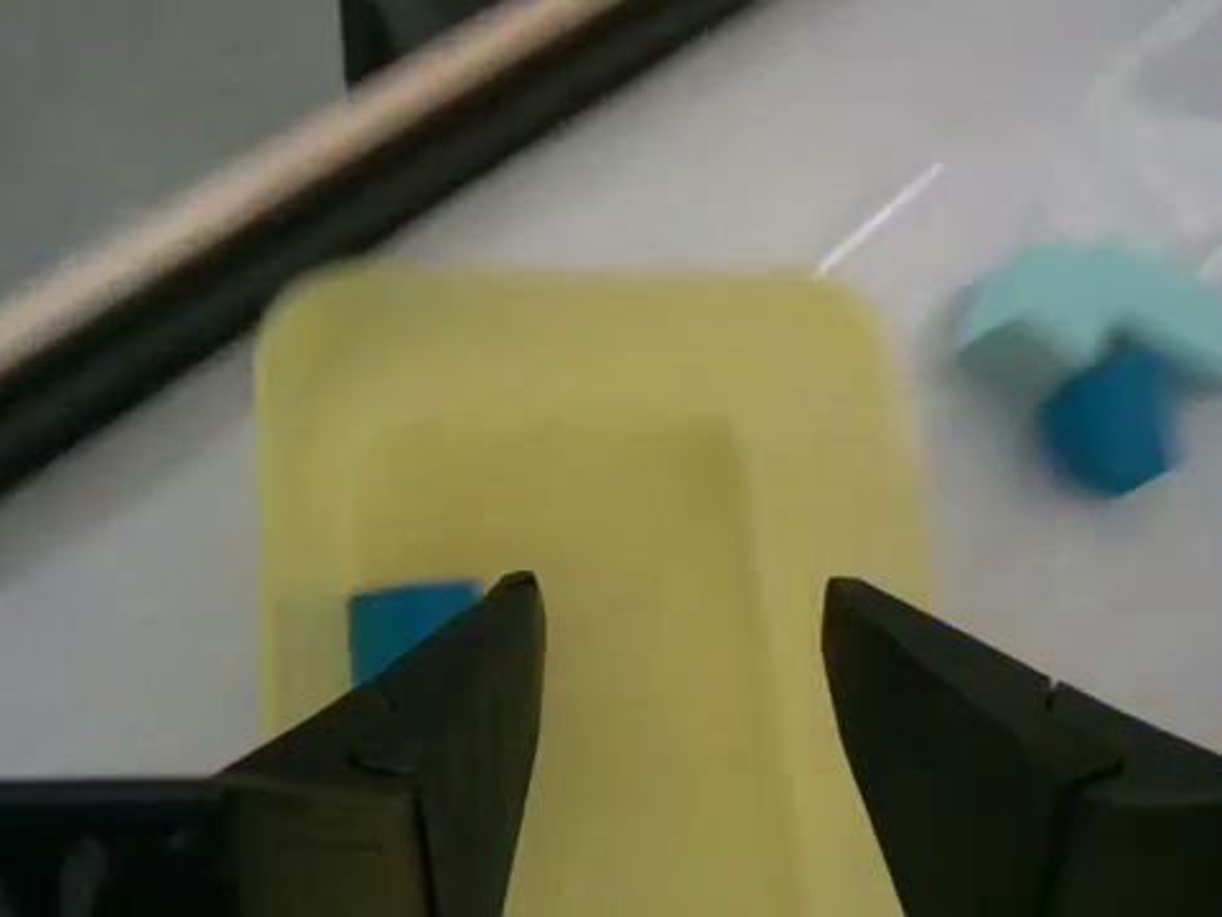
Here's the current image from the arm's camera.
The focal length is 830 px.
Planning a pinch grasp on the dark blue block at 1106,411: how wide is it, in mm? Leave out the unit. 42
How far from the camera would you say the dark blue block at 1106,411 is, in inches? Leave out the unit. 9.4
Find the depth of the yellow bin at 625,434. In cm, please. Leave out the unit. 23.1
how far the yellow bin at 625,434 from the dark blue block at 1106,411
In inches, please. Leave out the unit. 5.5
